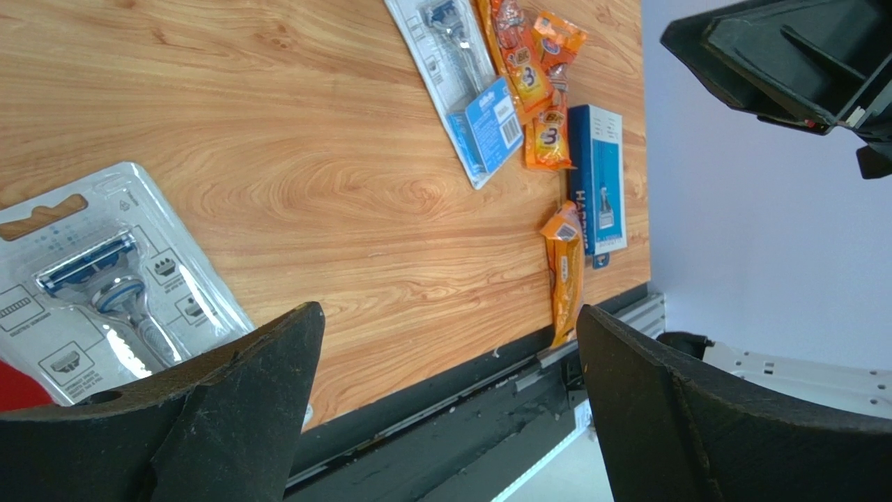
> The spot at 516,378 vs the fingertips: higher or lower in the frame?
Lower.
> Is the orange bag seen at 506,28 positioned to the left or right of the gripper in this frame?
Right.
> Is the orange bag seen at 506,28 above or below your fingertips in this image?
Above.
